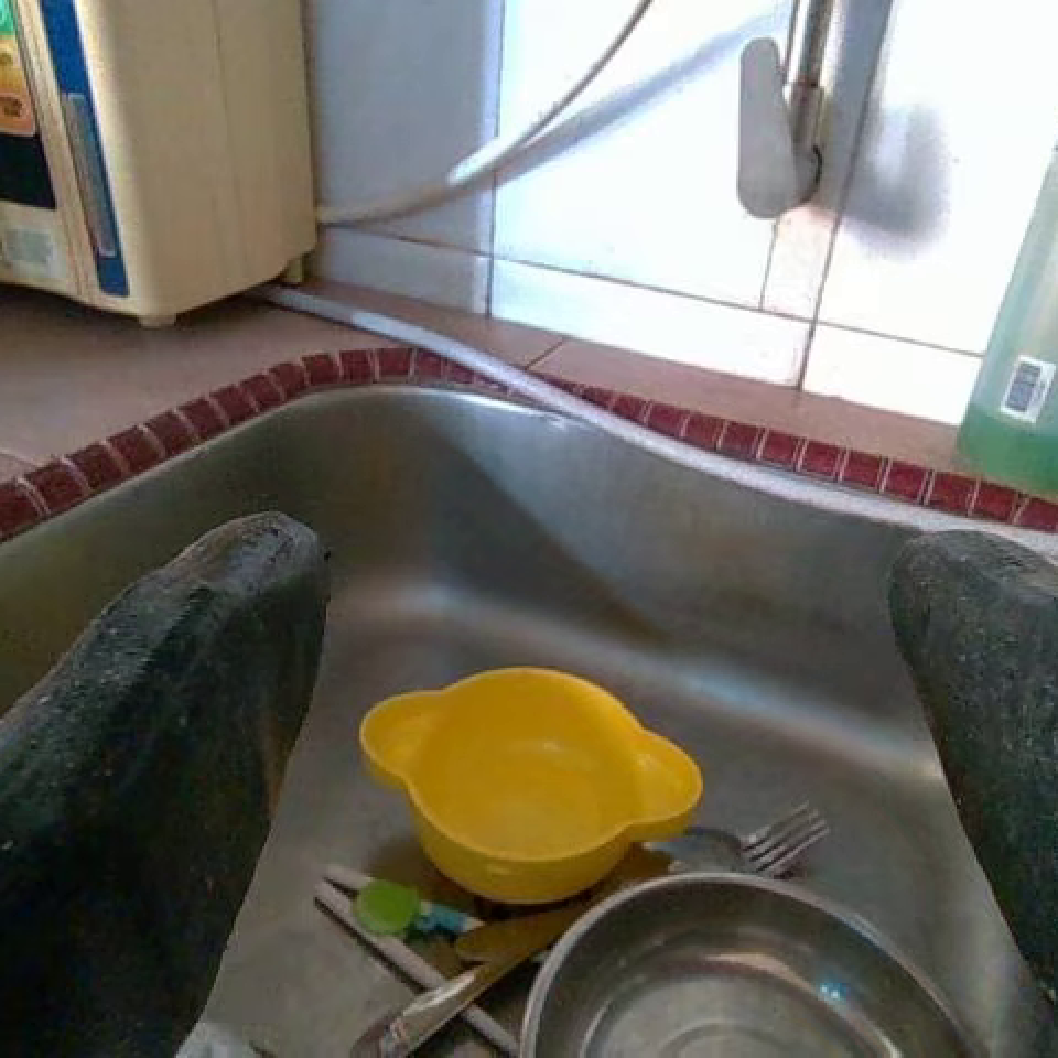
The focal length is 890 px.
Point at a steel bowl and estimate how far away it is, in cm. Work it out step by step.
Pixel: (737, 979)
Edges: (545, 964), (904, 964)
Apparent size = 904 - 545 = 359 px
Actual size: about 13.7 cm
Depth = focal length * actual size / apparent size = 890 * 13.7 / 359 = 34.0 cm
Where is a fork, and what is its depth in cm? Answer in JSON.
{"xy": [748, 838], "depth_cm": 40.6}
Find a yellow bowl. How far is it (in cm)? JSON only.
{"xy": [527, 776], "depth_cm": 39.9}
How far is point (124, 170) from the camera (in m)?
0.40
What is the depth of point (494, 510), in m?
0.48
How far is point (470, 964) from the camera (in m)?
0.35
